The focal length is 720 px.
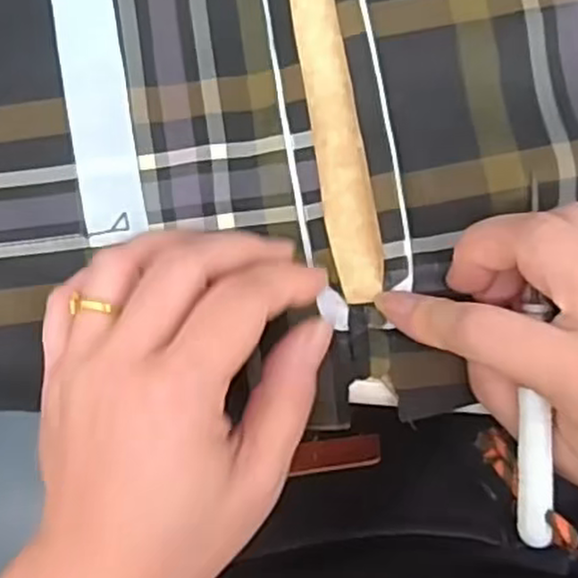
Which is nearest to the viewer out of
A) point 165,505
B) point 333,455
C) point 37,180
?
point 165,505

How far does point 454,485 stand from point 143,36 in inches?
8.83

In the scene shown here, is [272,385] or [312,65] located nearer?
[272,385]

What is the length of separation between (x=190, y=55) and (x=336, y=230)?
89 millimetres

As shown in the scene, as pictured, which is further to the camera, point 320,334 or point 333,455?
point 333,455

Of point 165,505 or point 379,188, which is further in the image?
point 379,188

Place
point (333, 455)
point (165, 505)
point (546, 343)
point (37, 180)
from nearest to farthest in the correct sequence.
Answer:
point (165, 505) < point (546, 343) < point (37, 180) < point (333, 455)

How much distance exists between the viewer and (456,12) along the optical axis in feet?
0.917

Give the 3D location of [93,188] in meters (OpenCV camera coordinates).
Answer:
(-0.076, -0.039, 0.267)

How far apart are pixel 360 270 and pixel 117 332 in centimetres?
10.1

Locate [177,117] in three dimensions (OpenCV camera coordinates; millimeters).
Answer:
(-44, -67, 272)

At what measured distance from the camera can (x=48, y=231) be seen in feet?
0.874

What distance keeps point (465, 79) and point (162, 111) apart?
119 mm

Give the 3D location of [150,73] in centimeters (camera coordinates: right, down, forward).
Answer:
(-5.4, -8.4, 26.9)

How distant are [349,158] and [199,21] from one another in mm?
80

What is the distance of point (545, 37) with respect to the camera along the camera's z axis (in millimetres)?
282

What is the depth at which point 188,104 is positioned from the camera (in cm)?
27.2

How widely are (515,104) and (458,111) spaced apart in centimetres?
2.2

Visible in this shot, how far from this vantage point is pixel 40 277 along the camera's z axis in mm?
270

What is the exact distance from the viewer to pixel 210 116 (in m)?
0.272

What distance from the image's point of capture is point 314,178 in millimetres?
274

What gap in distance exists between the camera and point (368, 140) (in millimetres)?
273

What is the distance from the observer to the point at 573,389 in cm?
23.5
